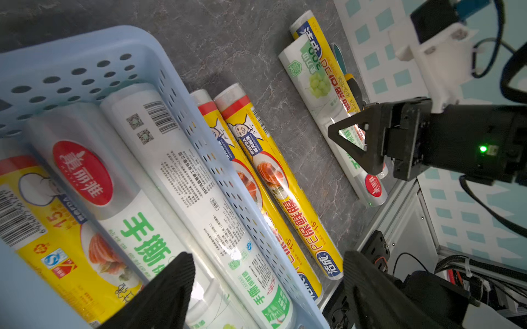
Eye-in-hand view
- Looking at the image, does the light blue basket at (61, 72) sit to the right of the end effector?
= no
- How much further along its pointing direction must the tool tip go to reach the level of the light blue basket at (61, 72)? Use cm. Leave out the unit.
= 6.1
